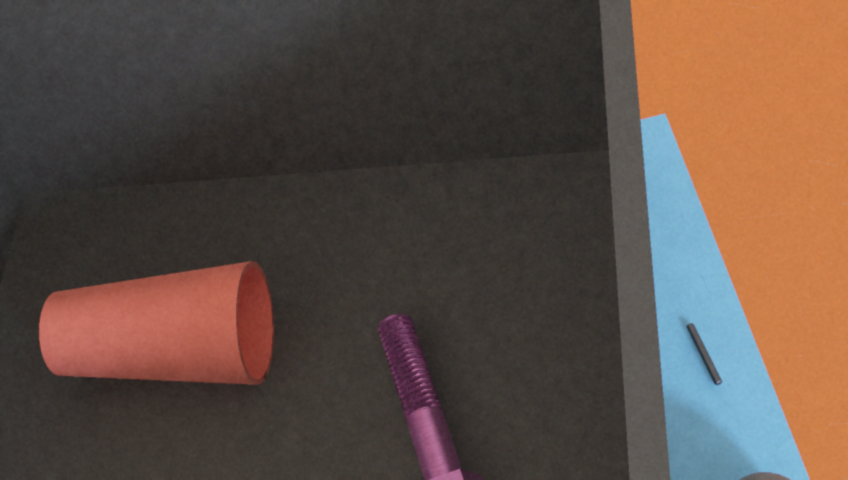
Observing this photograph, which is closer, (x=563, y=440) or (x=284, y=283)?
(x=563, y=440)

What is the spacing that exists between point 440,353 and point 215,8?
220mm

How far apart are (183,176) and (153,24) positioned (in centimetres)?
13.7

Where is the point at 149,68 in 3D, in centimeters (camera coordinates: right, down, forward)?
(-15.3, -9.6, 65.9)

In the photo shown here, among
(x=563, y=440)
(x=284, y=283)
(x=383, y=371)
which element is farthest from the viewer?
(x=284, y=283)

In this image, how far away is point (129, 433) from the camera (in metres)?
0.66

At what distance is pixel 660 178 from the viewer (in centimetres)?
69.2

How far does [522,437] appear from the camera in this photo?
0.61m

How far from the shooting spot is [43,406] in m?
0.68

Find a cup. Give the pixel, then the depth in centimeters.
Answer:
(164, 327), 61.8 centimeters

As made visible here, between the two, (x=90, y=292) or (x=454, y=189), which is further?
(x=454, y=189)

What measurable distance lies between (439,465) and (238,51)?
9.74 inches

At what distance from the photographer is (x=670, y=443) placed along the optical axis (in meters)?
0.60

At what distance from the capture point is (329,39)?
0.63 meters

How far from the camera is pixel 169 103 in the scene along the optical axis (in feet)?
2.24

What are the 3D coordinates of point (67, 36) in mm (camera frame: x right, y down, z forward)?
(-193, -110, 639)

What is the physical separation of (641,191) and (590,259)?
24.4cm

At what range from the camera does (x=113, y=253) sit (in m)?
0.73
